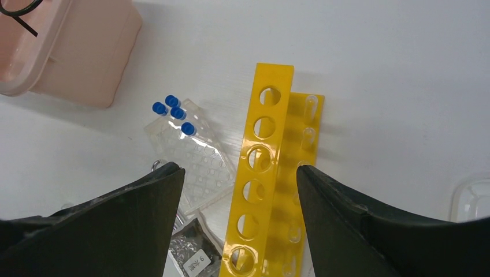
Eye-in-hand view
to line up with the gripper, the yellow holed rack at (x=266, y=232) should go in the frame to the left.
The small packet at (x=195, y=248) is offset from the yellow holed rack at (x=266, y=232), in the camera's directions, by 8.2 cm to the left, 5.5 cm down and 8.9 cm forward.
